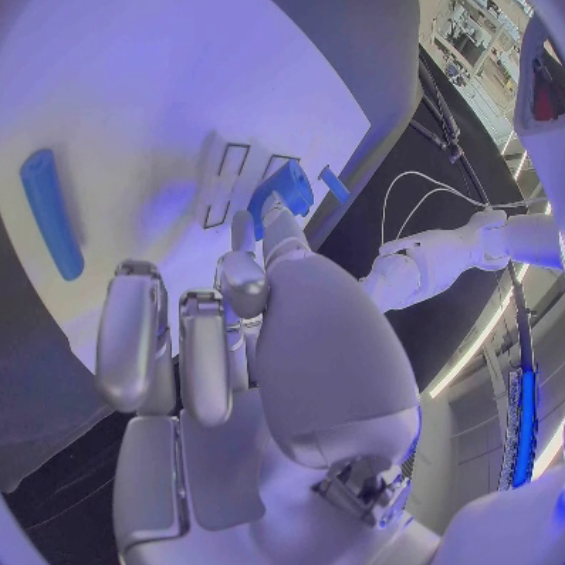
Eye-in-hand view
distance camera to the spot at pixel (391, 219):
65.8 cm.
distance from the spot at pixel (172, 128) to the spot at pixel (257, 101):
5.4 cm.
the spot at pixel (172, 128) distance from viewpoint:
7.2 cm.
nearer of the spot at pixel (257, 101) and the spot at pixel (403, 132):
The spot at pixel (257, 101).
